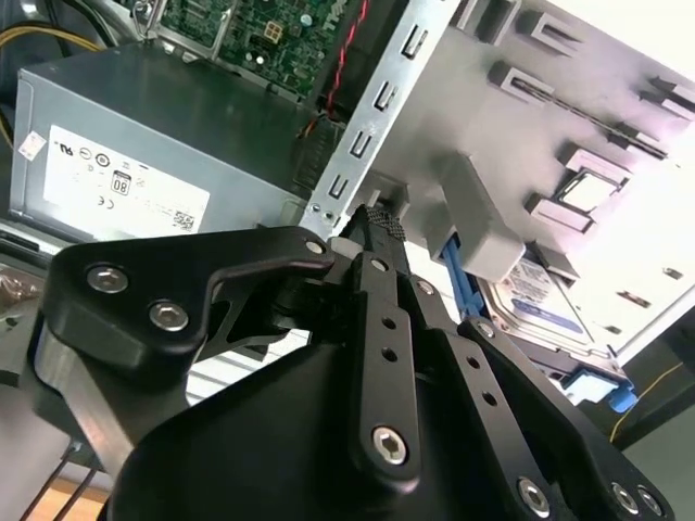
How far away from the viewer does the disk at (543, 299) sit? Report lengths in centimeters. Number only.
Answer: 31.5
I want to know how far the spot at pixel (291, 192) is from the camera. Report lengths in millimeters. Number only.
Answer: 213
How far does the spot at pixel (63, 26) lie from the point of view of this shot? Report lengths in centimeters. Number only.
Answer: 31.2
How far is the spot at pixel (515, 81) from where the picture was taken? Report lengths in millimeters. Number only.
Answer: 302
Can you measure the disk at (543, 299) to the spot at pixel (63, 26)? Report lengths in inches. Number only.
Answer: 15.9
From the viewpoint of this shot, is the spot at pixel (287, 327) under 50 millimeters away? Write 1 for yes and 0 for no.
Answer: 0
